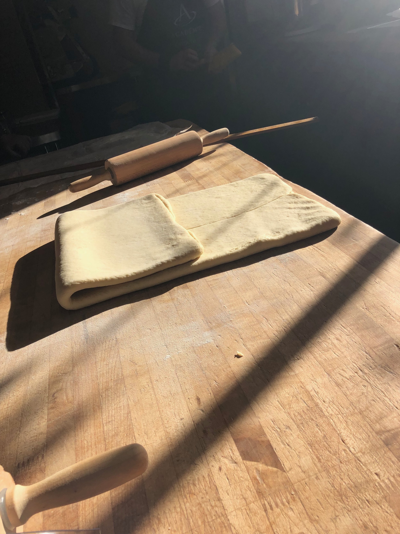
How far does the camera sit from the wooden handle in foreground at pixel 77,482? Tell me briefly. Approximately 450 mm.
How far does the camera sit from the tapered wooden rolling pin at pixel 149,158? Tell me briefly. Approximately 1039 mm.
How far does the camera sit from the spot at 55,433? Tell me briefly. Approximately 551 mm.
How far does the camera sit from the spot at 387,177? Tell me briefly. Approximately 1510 mm.
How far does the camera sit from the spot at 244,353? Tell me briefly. Approximately 601 mm.
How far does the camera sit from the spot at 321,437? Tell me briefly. Approximately 516 mm.
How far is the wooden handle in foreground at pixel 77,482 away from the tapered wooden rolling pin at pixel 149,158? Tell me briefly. That's roughly 715 mm.
